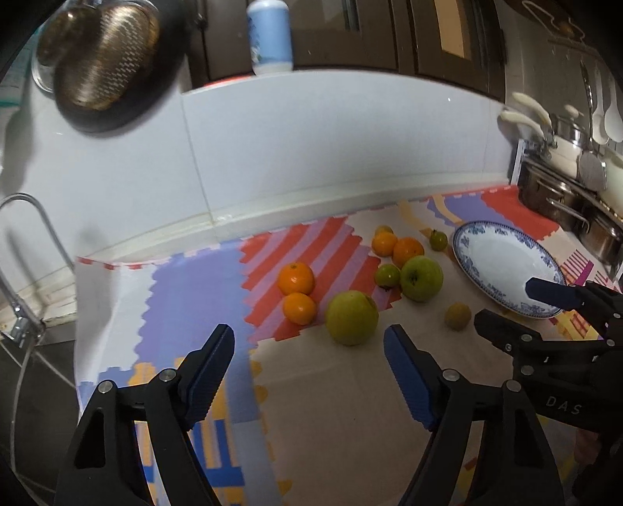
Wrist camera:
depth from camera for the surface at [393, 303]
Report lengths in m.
That's 0.250 metres.
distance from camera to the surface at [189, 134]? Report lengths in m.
It's roughly 0.259 metres from the lens.
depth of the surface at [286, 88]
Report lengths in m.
Depth: 0.258 metres.
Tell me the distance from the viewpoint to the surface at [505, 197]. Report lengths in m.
Roughly 0.426 metres.
